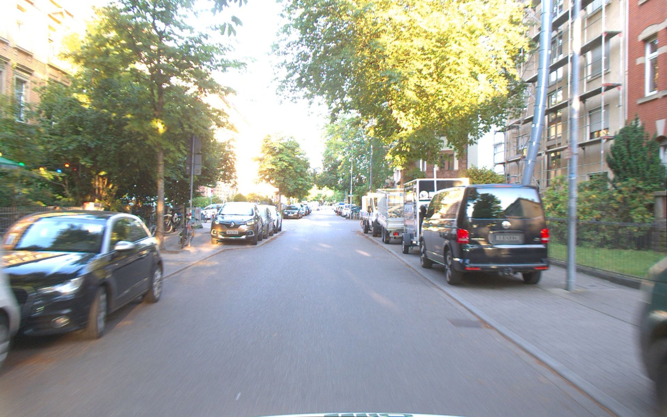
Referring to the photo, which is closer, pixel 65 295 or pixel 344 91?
pixel 65 295

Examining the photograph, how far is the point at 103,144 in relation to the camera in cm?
1814

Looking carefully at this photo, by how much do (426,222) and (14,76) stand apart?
22387 mm

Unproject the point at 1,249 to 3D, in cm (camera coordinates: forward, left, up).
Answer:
(513, 309, -39)

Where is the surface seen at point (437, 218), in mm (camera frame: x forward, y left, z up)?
(12941, -2279, -291)

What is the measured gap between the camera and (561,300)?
9481 mm

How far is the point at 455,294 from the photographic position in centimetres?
1007

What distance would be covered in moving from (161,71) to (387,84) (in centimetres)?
873

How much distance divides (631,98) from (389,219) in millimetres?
10576

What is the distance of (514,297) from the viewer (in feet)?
31.8

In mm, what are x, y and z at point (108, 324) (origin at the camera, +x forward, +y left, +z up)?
(7254, 2980, -1472)

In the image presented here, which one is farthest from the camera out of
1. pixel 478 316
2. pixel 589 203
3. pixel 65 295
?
pixel 589 203

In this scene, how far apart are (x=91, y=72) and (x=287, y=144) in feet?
145

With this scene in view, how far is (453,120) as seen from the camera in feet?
80.2

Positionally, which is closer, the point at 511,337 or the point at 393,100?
the point at 511,337

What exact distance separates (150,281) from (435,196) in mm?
7560

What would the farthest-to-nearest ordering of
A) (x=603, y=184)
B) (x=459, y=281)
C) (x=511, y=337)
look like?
(x=603, y=184) > (x=459, y=281) > (x=511, y=337)

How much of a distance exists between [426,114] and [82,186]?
16.6 m

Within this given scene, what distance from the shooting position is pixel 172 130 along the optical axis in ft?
57.5

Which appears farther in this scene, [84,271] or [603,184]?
[603,184]

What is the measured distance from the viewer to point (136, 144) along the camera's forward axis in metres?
18.5

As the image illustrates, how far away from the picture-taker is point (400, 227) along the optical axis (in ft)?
73.5

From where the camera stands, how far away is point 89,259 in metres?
6.68
